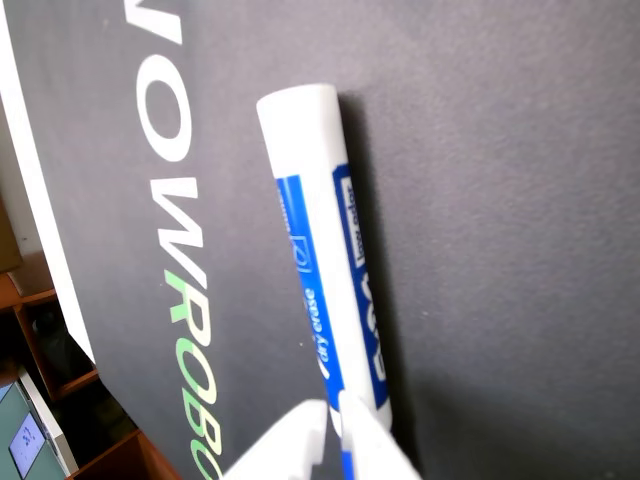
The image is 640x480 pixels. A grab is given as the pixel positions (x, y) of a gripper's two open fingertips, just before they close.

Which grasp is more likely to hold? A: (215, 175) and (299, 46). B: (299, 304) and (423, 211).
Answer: B

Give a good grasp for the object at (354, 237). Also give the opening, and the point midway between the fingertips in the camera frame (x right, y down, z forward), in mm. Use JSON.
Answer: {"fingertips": [[277, 283], [465, 207]], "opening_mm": 66, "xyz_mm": [8, 3, 92]}

